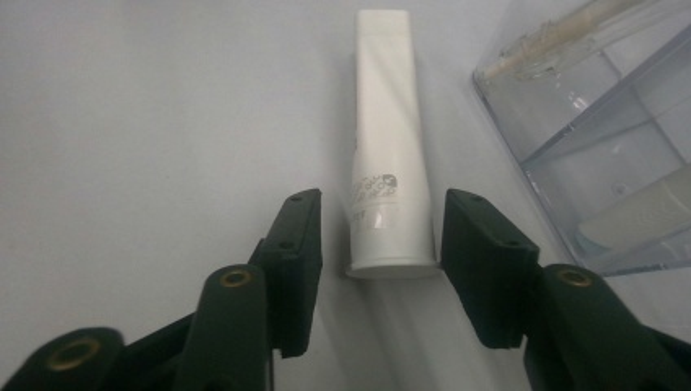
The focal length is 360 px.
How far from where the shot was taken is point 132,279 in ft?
0.364

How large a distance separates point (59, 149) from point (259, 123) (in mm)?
70

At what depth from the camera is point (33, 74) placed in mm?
133

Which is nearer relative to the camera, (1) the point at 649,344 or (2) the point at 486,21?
(1) the point at 649,344

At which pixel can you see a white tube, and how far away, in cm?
(390, 178), 9.8 cm

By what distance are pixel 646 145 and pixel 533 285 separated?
0.108 m

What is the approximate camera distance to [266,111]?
5.16 inches

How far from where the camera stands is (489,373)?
10.6cm

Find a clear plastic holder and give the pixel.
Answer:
[602, 153]

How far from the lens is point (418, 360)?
4.19 inches

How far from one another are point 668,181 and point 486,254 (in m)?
0.047

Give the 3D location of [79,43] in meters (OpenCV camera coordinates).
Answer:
(-0.104, -0.060, 0.137)

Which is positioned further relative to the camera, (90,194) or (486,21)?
(486,21)

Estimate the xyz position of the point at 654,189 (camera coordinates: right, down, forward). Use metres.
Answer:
(0.072, -0.001, 0.081)

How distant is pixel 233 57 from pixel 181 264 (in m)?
0.081

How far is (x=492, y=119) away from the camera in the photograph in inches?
5.25

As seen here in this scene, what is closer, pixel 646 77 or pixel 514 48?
pixel 514 48

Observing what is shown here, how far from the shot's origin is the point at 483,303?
0.231 ft

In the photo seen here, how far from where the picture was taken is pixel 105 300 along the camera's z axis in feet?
0.357
